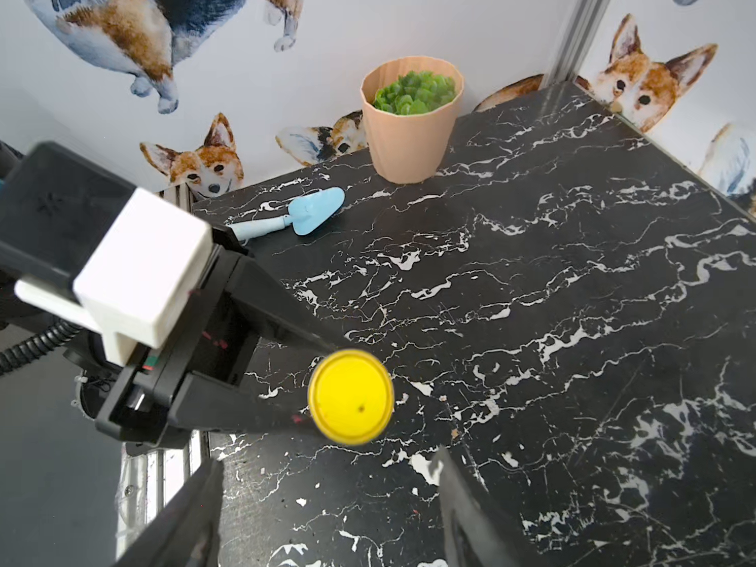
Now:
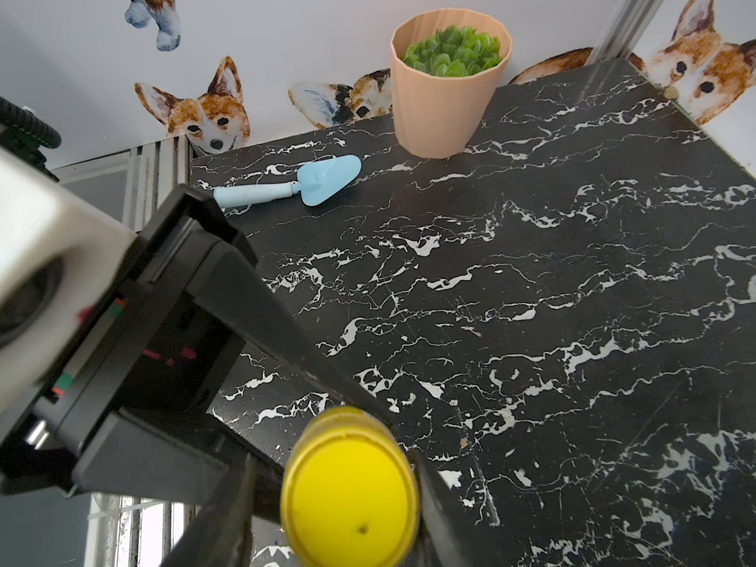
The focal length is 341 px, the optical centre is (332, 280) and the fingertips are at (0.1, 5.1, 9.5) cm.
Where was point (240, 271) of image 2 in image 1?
[263, 273]
